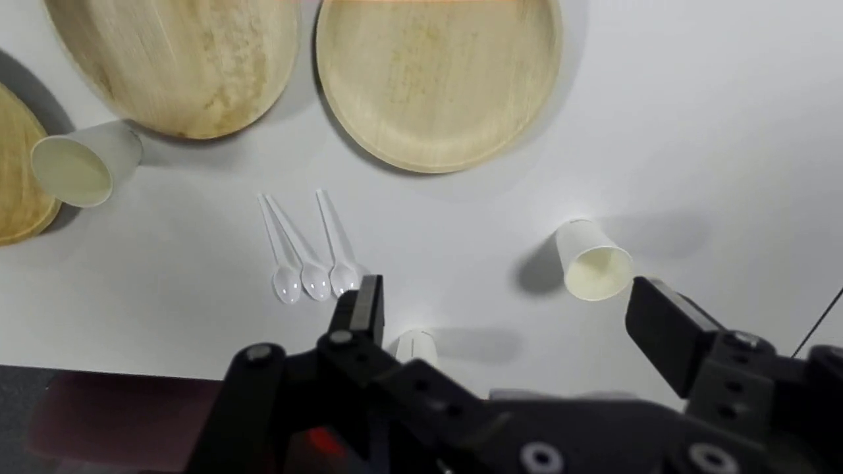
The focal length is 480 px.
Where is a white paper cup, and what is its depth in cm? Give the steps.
Position in the image: (86, 160)
Opposite edges: (80, 129), (98, 204)
Size in pixels = √((98 − 80)² + (204 − 129)²) = 77 px
Actual size ≈ 7.7 cm
Distance from the camera = focal length × actual size ÷ size in pixels = 480 × 7.7 ÷ 77 = 48.0 cm
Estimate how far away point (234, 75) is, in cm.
50.6
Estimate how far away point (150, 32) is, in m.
0.488
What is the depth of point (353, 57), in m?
0.497
